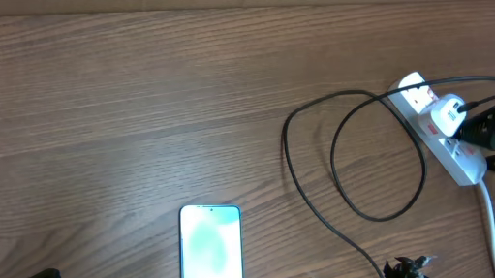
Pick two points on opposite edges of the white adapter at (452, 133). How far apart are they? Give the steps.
Physical span ≈ 18.0 cm
Opposite edges: (414, 88), (484, 171)
Span in pixels = √((484 − 414)² + (171 − 88)²) = 109 px
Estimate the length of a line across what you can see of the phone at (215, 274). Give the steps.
Physical span ≈ 7.4 cm
Opposite edges: (181, 276), (242, 274)
Span in pixels = √((242 − 181)² + (276 − 274)²) = 61 px
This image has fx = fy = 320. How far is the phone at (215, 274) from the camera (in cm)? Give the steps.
Depth = focal length × physical span ÷ span in pixels = 320 × 7.4 ÷ 61 = 38.8 cm
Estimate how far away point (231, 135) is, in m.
0.418
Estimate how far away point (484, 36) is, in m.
0.613
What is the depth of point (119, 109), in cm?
38.2
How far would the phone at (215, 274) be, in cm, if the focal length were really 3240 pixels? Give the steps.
Depth = focal length × physical span ÷ span in pixels = 3240 × 7.4 ÷ 61 = 393.0 cm
